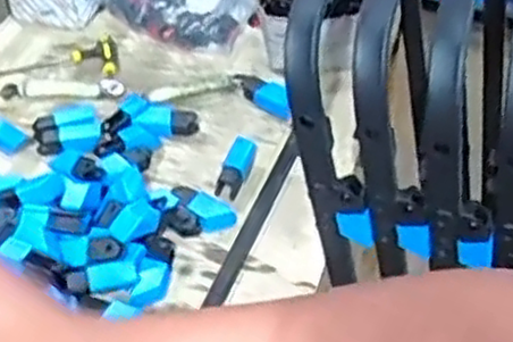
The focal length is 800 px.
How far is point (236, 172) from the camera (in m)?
0.99
